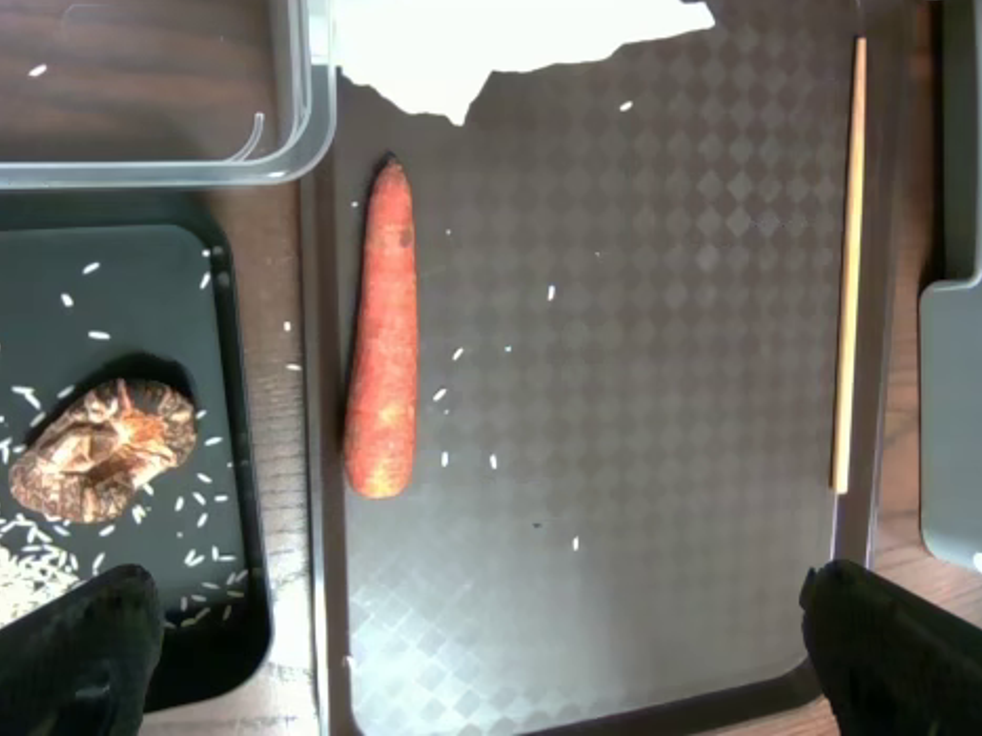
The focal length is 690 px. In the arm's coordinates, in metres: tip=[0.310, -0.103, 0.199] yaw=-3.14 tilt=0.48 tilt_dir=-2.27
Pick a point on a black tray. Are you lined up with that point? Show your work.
Black tray: at (560, 589)
Going straight down, the gripper lands at: (332, 392)
Gap right in the image ≈ 0.109 m
Gap up in the image ≈ -0.102 m
Image right, in the arm's axes = (cos(yaw), sin(yaw)) = (cos(-3.14), sin(-3.14)) = (-1.000, -0.002)
Image up, in the arm's axes = (-sin(yaw), cos(yaw)) = (0.002, -1.000)
Move = gap right × image right + gap up × image up = 0.109 × (-1.000, -0.002) + (-0.102) × (0.002, -1.000) = (-0.109, 0.102) m
Target = tip + move = (0.310, -0.103) + (-0.109, 0.102) = (0.201, -0.001) m
Length of the move = √((-0.109)² + 0.102²) = 0.149 m
Lined up (within 0.02 m)? 0.149 ≥ 0.02, so no
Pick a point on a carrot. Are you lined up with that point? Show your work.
Carrot: at (383, 387)
Going straight down, the gripper lands at: (332, 392)
Gap right in the image ≈ 0.019 m
Gap up in the image ≈ 0.004 m
Image right, in the arm's axes = (cos(yaw), sin(yaw)) = (cos(-3.14), sin(-3.14)) = (-1.000, -0.002)
Image up, in the arm's axes = (-sin(yaw), cos(yaw)) = (0.002, -1.000)
Move = gap right × image right + gap up × image up = 0.019 × (-1.000, -0.002) + 0.004 × (0.002, -1.000) = (-0.019, -0.004) m
Target = tip + move = (0.310, -0.103) + (-0.019, -0.004) = (0.291, -0.107) m
Length of the move = √((-0.019)² + (-0.004)²) = 0.019 m
Lined up (within 0.02 m)? 0.019 < 0.02, so yes
